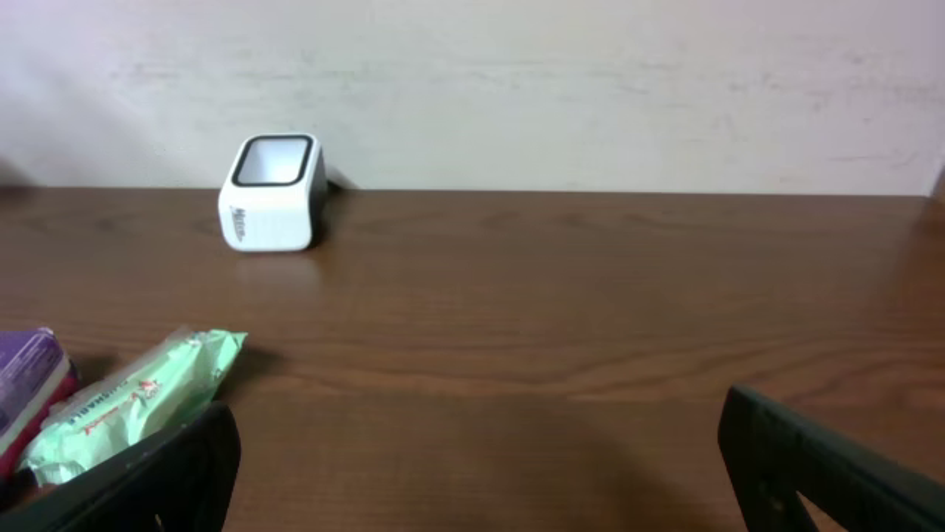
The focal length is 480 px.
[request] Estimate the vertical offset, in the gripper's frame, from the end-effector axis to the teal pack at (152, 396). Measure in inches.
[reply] For the arm to point straight at the teal pack at (152, 396), its up/down shift in the tool frame is 4.3in down.
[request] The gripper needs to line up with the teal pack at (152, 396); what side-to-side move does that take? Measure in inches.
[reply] Relative to the jaws, the side-to-side position of the teal pack at (152, 396) is 7.0in to the left.
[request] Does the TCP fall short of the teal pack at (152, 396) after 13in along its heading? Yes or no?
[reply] No
